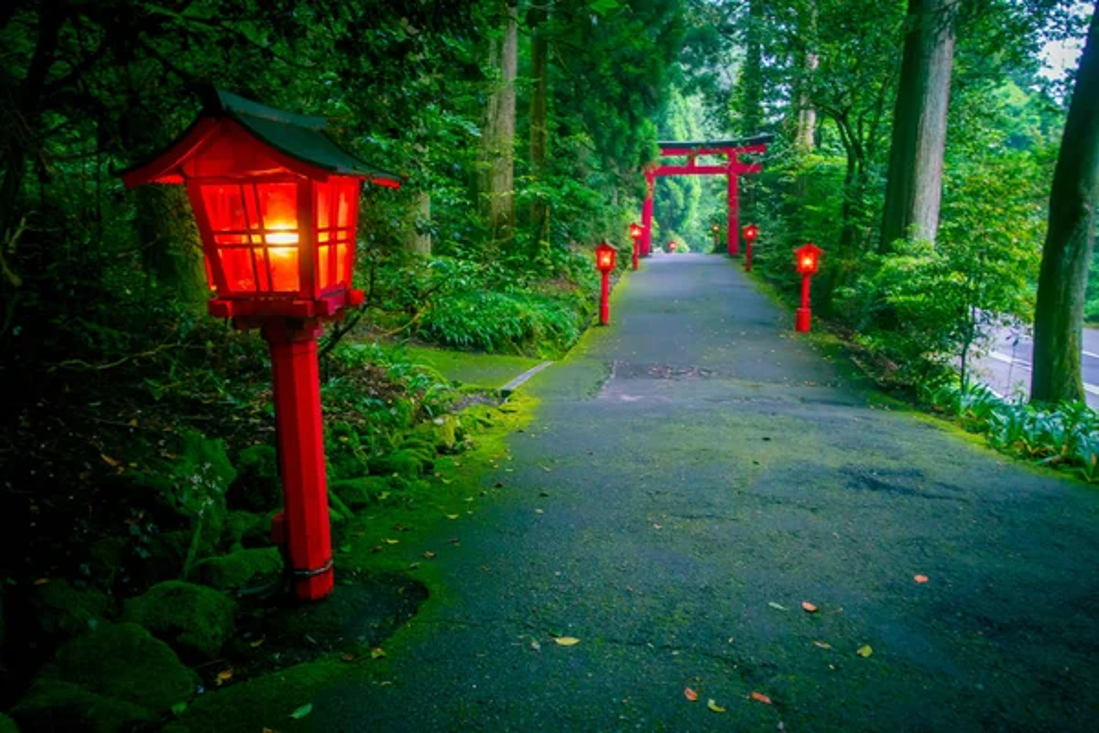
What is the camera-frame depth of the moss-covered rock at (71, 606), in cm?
275.0
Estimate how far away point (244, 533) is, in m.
3.82
